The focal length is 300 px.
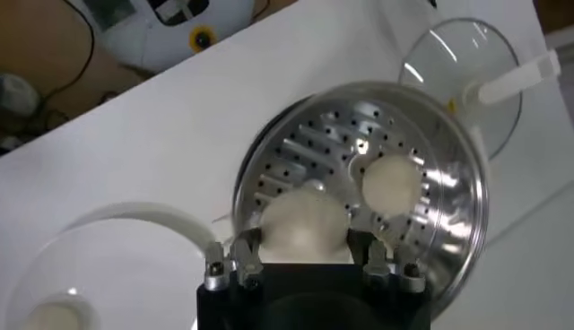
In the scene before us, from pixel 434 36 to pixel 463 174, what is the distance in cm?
33.2

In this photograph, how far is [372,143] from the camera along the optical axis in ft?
1.264

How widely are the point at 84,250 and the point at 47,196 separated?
98 mm

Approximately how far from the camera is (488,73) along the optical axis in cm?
59.1

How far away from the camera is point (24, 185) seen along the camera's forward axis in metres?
0.436

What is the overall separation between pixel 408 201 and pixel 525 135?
46.0 centimetres

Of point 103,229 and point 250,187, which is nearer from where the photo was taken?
point 250,187

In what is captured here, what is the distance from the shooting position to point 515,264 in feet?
2.132

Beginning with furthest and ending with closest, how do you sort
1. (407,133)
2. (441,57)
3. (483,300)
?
(483,300)
(441,57)
(407,133)

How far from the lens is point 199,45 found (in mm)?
932

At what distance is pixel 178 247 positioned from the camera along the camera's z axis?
0.474 metres

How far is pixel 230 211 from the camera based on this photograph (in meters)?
0.507

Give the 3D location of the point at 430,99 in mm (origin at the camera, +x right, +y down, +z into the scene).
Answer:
(150, -75, 318)

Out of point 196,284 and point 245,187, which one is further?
point 196,284

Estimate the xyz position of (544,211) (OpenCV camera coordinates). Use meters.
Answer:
(0.564, 0.094, 0.653)

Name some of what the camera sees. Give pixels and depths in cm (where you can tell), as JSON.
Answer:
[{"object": "steamer", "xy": [305, 156], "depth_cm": 36.7}, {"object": "held baozi", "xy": [303, 224]}]

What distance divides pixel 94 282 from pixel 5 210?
0.165 m

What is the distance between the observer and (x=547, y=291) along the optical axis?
0.675 meters
